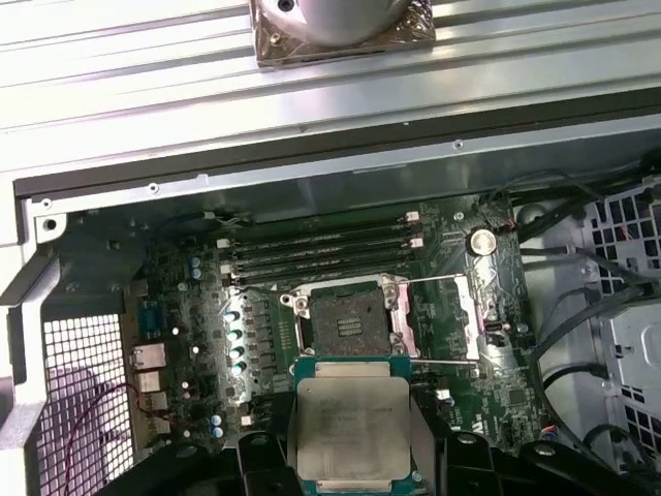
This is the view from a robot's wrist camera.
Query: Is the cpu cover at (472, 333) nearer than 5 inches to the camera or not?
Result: no
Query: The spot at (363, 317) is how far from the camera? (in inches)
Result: 12.6 inches
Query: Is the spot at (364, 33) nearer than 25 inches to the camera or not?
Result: yes
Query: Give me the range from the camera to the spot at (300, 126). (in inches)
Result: 14.3 inches
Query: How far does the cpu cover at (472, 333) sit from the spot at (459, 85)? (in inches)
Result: 8.4 inches
